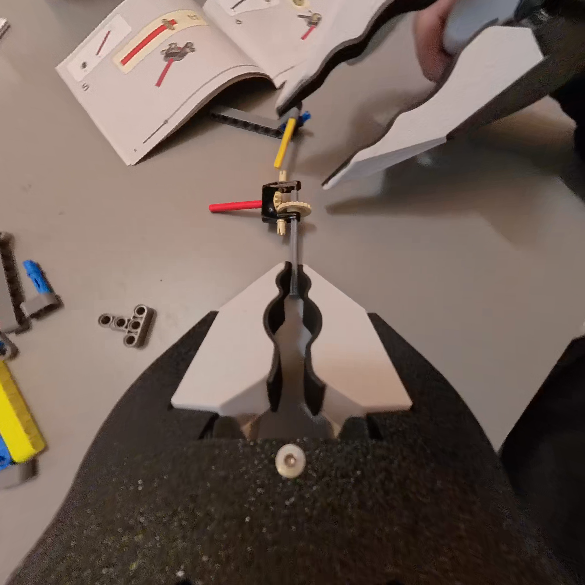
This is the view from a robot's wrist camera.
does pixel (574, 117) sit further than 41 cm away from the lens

Nope

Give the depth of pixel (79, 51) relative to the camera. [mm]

Approx. 179 mm

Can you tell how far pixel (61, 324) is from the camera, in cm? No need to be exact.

Approx. 14 cm

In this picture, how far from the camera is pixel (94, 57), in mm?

Approx. 176 mm

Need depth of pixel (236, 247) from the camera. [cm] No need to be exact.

Approx. 16 cm

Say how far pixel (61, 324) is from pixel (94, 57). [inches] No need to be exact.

Approx. 7 in

